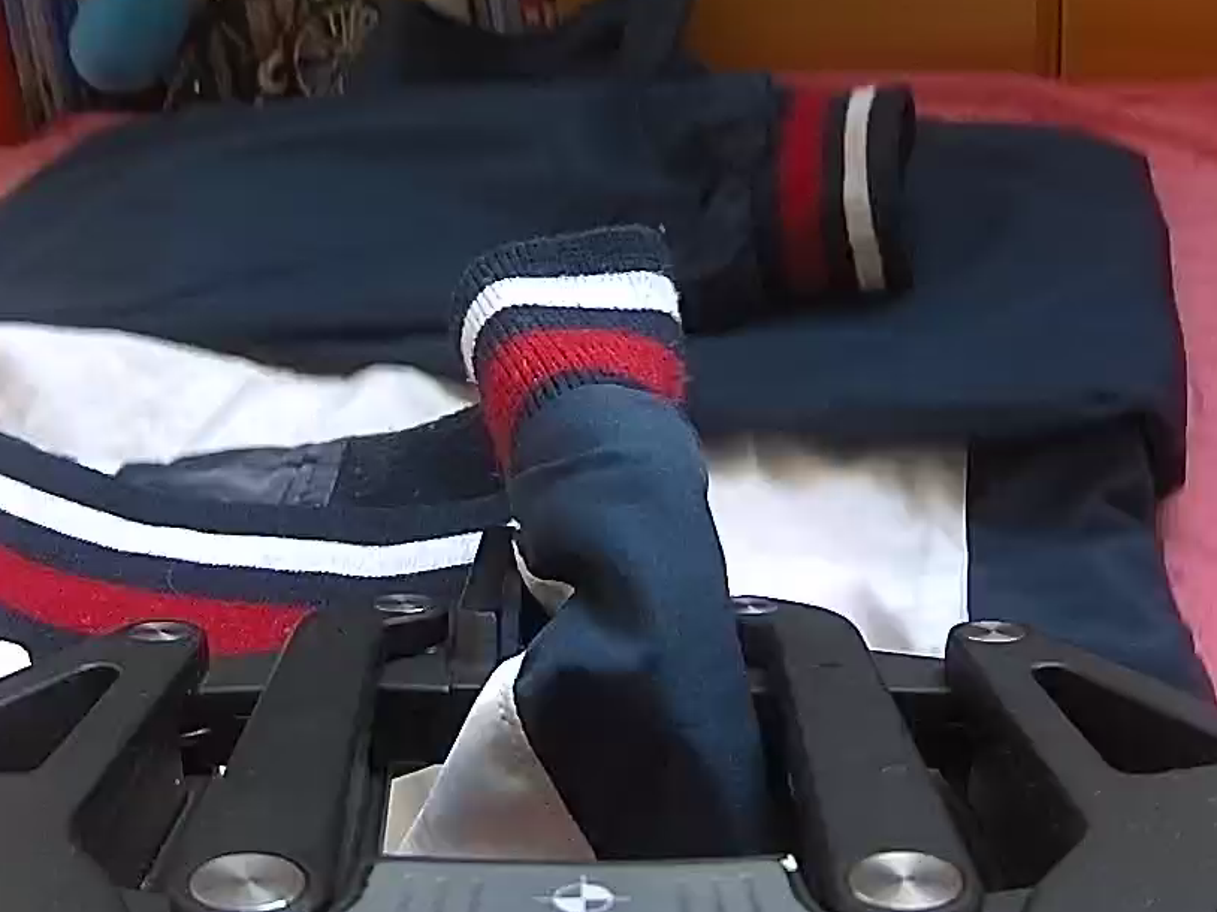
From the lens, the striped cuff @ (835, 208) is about thirty-four centimetres away.
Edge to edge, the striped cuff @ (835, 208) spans four centimetres.
